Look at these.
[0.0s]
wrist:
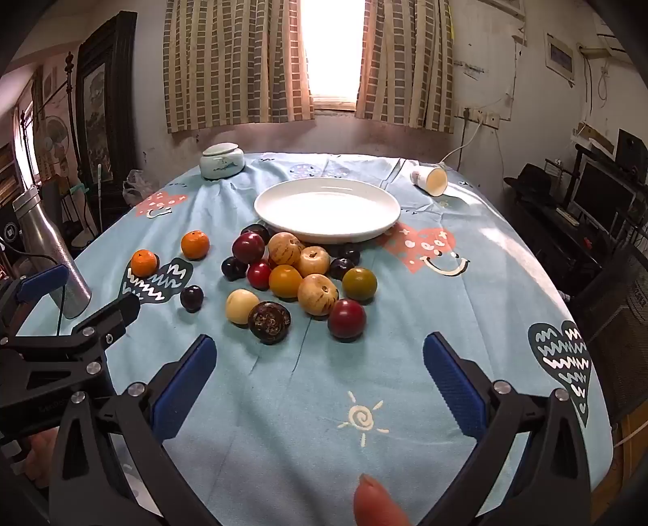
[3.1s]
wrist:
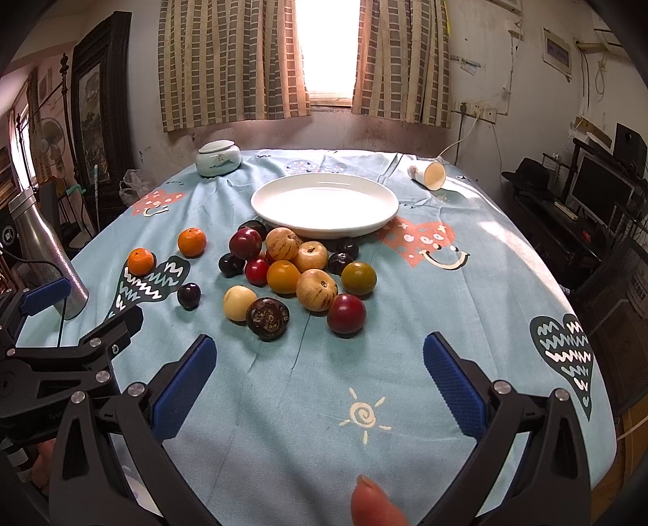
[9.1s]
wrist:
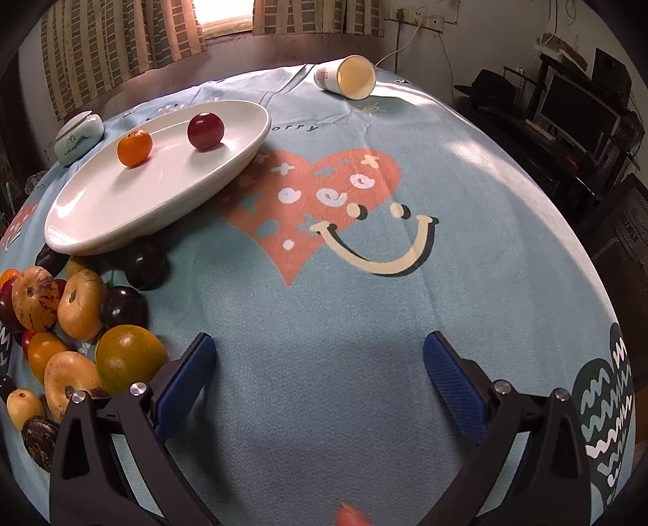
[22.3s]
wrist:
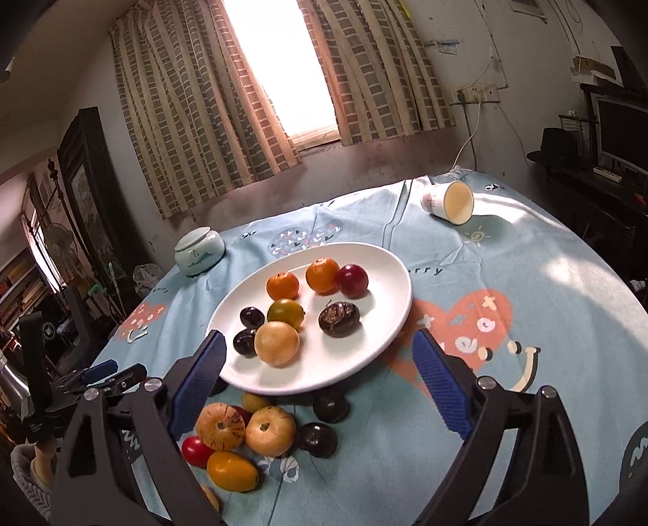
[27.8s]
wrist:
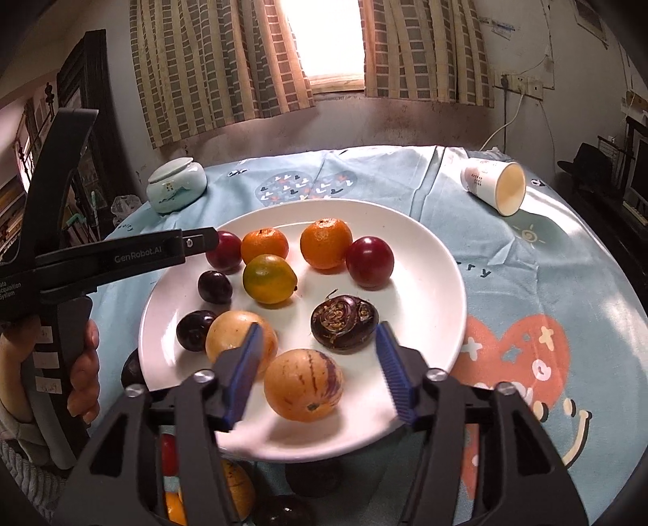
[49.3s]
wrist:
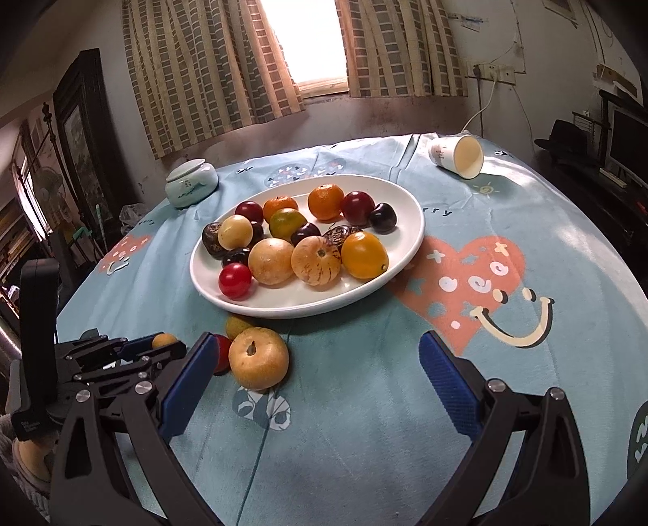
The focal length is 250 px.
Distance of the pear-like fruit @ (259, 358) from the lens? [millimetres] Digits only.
149
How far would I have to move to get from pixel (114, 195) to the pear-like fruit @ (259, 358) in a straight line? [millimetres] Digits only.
1678
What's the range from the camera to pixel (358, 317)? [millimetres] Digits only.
191
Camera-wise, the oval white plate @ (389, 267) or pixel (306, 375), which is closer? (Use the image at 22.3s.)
pixel (306, 375)
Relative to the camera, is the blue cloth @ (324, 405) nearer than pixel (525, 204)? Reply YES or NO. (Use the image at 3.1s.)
YES.
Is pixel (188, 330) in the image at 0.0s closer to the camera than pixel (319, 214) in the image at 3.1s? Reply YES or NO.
YES.
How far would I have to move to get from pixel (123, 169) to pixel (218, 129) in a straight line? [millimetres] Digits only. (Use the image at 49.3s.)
901
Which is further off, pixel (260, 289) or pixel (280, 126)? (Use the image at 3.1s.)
pixel (280, 126)
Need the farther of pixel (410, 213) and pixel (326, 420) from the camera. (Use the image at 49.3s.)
pixel (410, 213)
